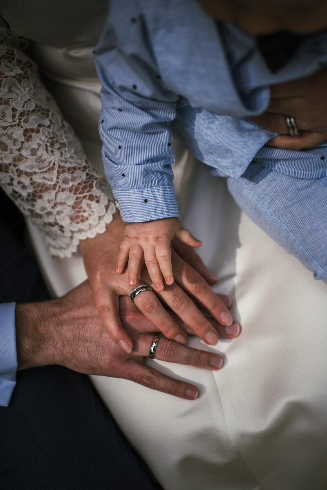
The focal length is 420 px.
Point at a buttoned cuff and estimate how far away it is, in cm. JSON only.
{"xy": [147, 204], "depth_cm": 45.3}
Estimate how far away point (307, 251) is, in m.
0.464
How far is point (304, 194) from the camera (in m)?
0.473
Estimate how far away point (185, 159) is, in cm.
57.0
